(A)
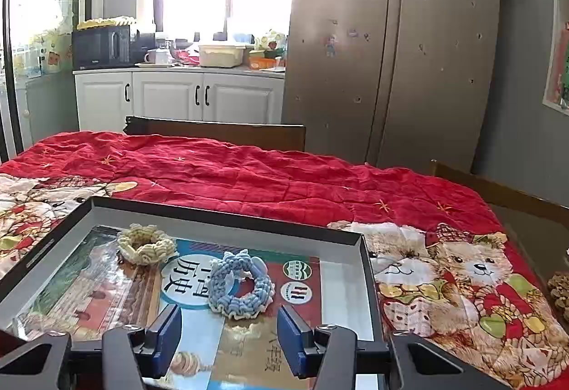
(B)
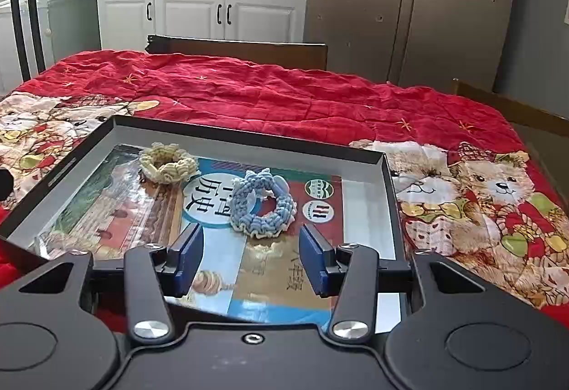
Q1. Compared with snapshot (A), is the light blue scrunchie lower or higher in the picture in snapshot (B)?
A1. higher

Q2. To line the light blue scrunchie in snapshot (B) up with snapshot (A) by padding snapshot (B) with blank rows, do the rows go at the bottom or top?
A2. top

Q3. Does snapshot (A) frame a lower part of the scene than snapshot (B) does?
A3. no

